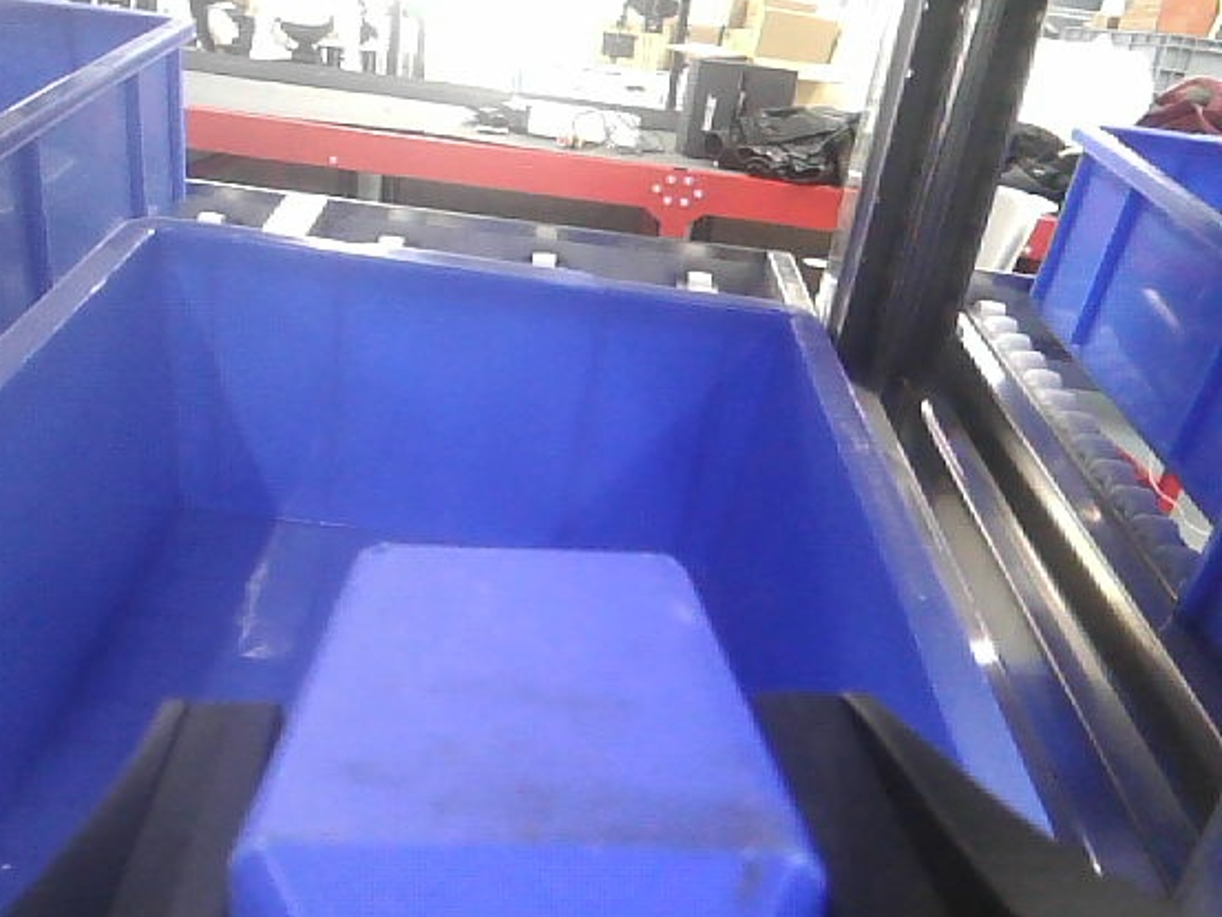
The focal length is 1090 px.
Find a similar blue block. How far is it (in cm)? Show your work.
Position in the image: (522, 831)
Endpoints: (261, 793), (787, 793)
Span in the image = 787 - 261 = 526 px
True span ~ 3.9 cm
Depth = focal length * true span / span in the image = 1090 * 3.9 / 526 = 8.1 cm
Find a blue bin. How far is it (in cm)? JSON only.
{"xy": [20, 118], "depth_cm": 69.4}
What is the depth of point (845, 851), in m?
0.09
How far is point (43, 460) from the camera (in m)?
0.45
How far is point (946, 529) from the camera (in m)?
0.77
